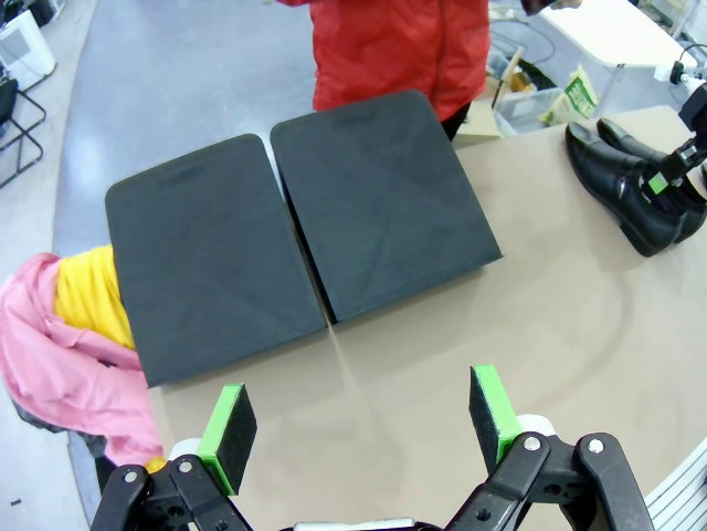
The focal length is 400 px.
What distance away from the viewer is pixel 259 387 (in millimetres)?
457

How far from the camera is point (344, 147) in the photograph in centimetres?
47.0

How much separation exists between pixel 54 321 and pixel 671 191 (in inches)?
44.93

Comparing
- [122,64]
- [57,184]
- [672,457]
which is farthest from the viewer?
[122,64]

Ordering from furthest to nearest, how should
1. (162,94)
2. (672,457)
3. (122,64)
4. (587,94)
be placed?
1. (122,64)
2. (162,94)
3. (587,94)
4. (672,457)

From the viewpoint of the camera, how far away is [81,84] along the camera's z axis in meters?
2.217

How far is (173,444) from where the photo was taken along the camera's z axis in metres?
0.423

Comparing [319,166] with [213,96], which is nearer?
[319,166]

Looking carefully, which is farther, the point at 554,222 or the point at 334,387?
the point at 554,222

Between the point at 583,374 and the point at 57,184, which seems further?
the point at 57,184

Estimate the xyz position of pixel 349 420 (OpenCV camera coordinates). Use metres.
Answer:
(-0.008, 0.171, 0.442)

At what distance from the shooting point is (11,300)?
593mm

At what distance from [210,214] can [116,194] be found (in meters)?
0.135

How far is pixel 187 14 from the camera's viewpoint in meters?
2.574

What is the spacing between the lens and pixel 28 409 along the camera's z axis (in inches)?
24.50

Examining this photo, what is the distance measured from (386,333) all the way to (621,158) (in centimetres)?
46.8

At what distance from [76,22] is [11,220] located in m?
2.566

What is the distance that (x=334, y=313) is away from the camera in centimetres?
43.1

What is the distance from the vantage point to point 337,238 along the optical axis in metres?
0.448

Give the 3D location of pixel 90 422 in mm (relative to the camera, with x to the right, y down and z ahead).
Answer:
(-581, 325, 696)

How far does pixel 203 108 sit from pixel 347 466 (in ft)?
7.038

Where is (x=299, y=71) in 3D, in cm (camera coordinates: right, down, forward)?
(-33.5, -119.7, 216.8)

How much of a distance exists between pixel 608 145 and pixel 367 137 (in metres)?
0.424
